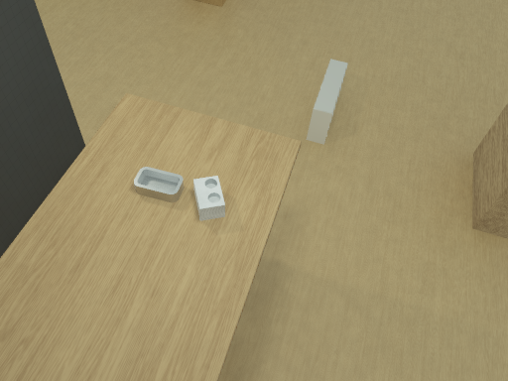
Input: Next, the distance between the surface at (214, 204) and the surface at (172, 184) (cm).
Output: about 16 cm
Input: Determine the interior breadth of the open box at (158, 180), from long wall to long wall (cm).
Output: about 5 cm
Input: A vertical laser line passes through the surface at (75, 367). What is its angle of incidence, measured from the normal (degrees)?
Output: about 0 degrees
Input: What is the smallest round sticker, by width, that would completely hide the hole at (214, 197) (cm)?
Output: about 3 cm
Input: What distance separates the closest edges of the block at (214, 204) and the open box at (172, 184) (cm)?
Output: about 3 cm
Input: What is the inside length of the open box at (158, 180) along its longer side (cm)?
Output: about 10 cm
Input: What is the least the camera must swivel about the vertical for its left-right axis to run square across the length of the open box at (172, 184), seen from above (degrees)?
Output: about 80 degrees
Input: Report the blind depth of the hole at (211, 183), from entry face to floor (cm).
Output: about 2 cm
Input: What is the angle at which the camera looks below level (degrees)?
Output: about 53 degrees
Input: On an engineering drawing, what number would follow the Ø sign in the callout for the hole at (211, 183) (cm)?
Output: about 3 cm
